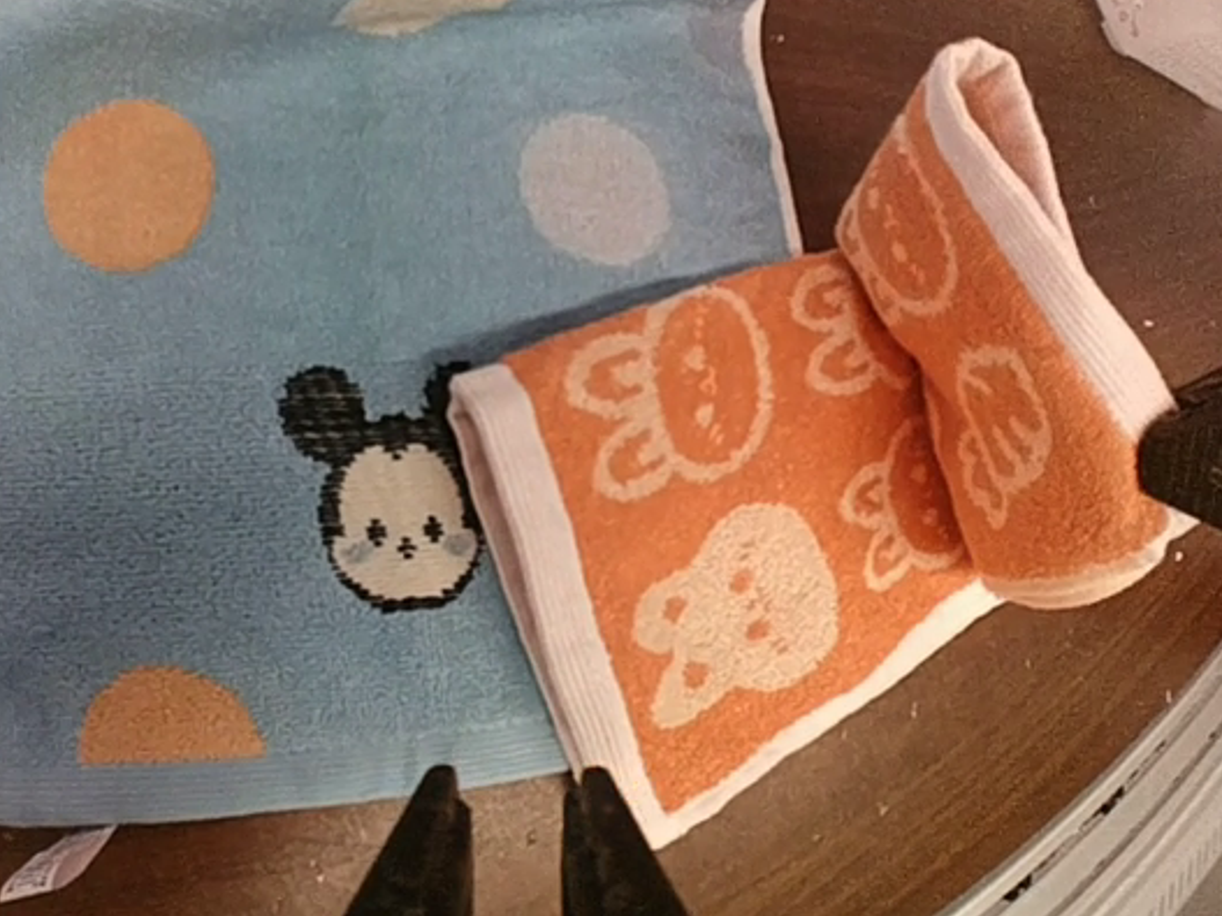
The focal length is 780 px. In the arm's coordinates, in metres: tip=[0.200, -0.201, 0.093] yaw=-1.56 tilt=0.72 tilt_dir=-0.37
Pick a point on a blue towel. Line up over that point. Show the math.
Blue towel: pixel (295, 117)
Spot straight below the gripper: (406, 706)
Error right in the picture ≈ -0.035 m
Error up in the picture ≈ 0.142 m
Picture right, in the arm's axes = (cos(yaw), sin(yaw)) = (cos(-1.56), sin(-1.56)) = (0.011, -1.000)
Picture up, in the arm's axes = (-sin(yaw), cos(yaw)) = (1.000, 0.011)
Move = error right × picture right + error up × picture up = -0.035 × (0.011, -1.000) + 0.142 × (1.000, 0.011) = (0.142, 0.037) m
Target = tip + move = (0.200, -0.201) + (0.142, 0.037) = (0.342, -0.164) m
Distance to move = √(0.142² + 0.037²) = 0.147 m
Lined up before moving (within 0.02 m)? 0.147 ≥ 0.02, so no
